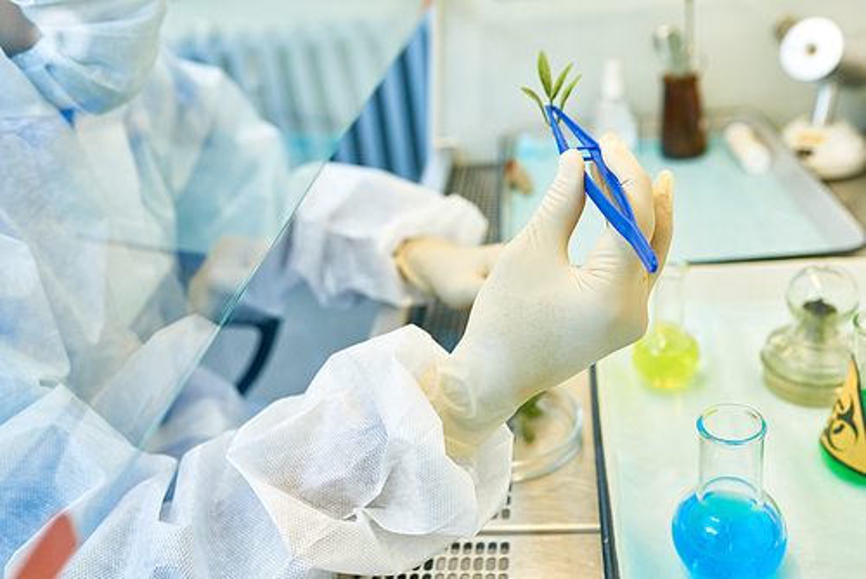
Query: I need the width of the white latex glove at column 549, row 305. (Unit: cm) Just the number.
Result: 8.6
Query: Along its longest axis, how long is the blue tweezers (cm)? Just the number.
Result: 10.6
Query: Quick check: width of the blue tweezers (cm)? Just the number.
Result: 1.8
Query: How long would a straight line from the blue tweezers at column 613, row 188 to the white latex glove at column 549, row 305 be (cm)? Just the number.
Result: 7.7
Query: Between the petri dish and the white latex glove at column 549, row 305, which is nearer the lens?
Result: white latex glove
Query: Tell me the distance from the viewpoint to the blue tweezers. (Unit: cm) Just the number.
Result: 55.8
